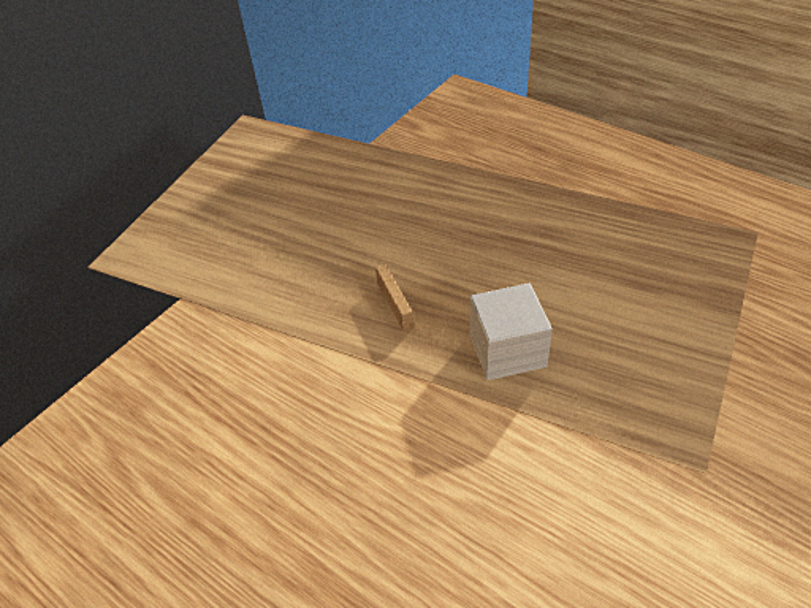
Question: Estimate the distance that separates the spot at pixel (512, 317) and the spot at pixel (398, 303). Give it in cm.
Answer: About 10cm.

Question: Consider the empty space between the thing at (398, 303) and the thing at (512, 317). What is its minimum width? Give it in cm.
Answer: About 4cm.

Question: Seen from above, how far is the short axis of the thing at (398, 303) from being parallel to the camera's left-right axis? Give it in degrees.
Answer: About 18 deg.

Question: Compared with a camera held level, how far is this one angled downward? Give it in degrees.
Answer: About 48 deg.

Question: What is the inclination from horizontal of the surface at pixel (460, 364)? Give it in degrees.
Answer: About 0 deg.

